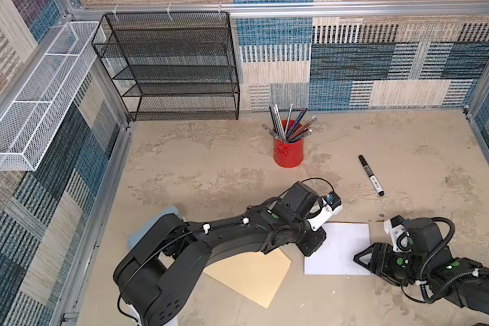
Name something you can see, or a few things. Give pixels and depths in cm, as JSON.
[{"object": "black wire shelf rack", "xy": [162, 65], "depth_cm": 110.5}, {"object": "red pen cup", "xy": [287, 153], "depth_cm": 103.6}]
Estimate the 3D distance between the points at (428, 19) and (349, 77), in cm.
27.6
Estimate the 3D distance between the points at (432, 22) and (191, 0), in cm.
66.4
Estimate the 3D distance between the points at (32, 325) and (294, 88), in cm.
92.2
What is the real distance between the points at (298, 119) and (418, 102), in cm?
48.3
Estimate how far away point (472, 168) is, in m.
1.095
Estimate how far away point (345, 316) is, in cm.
82.5
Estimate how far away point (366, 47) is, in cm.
108.7
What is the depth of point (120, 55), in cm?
106.0
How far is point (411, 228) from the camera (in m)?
0.719
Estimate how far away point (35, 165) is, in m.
0.673
